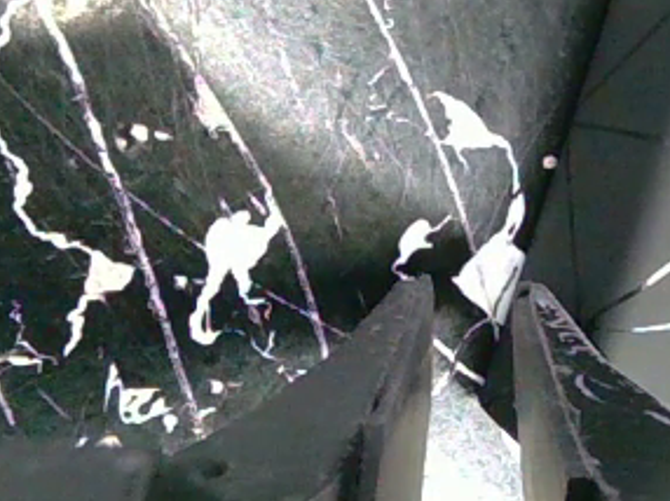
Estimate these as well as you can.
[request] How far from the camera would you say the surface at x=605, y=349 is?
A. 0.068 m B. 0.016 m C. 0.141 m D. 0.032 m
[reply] C
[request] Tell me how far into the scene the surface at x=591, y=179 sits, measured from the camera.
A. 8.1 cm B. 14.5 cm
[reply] B
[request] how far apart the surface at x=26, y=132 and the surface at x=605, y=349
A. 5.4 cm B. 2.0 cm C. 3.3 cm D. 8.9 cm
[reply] D
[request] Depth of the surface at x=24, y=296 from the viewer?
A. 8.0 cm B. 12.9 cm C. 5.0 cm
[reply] B
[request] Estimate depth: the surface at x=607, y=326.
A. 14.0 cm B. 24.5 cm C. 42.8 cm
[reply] A
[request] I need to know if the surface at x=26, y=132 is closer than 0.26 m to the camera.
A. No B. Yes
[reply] B
